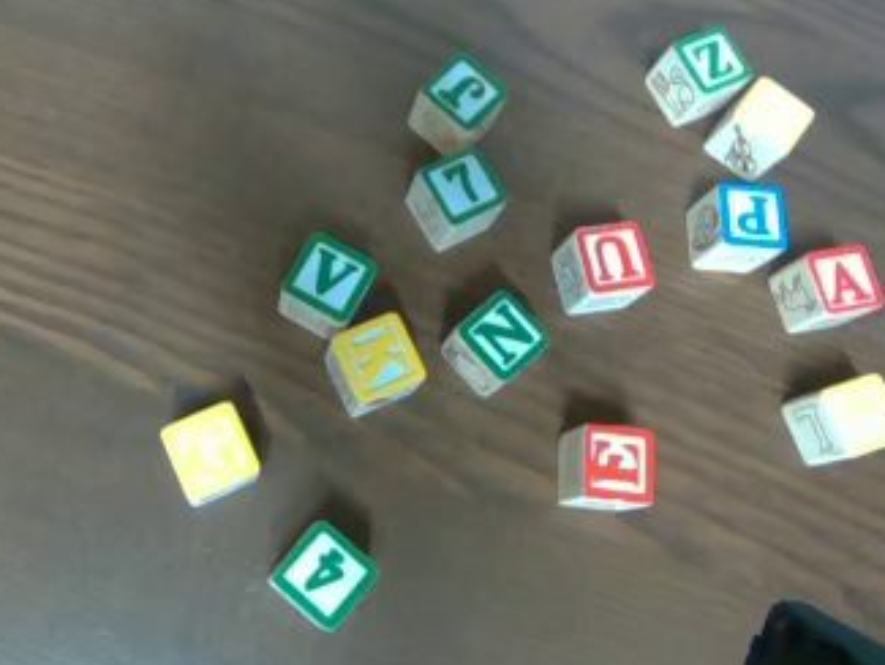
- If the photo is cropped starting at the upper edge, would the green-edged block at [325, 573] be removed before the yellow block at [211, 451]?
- no
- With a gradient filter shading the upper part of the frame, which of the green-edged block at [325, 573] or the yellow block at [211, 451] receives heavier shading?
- the yellow block
